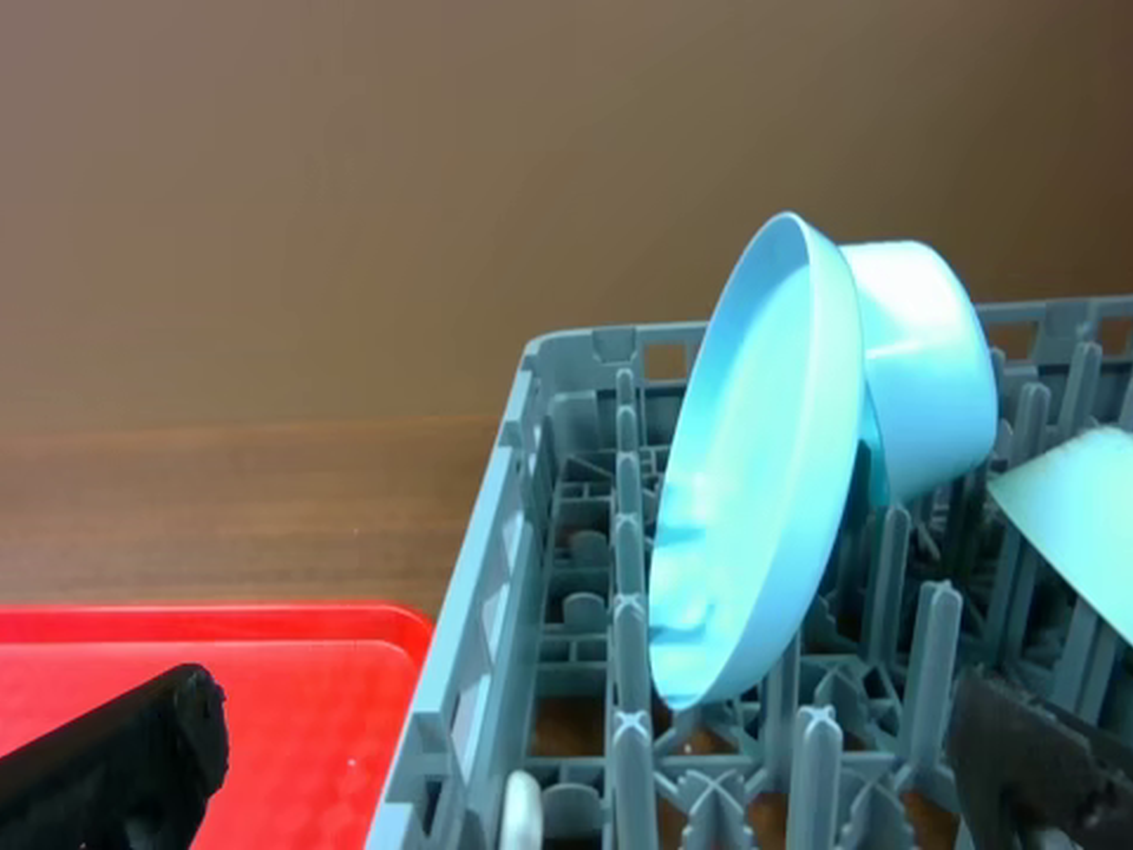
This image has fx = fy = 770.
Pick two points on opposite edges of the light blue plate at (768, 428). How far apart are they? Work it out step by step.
Real size ≈ 15.1 cm
Opposite edges: (702, 699), (818, 234)
Apparent size = sqrt((818 - 702)^2 + (699 - 234)^2) = 479 px
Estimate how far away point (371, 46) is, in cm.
53.7
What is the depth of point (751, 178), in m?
0.56
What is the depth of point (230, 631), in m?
0.40
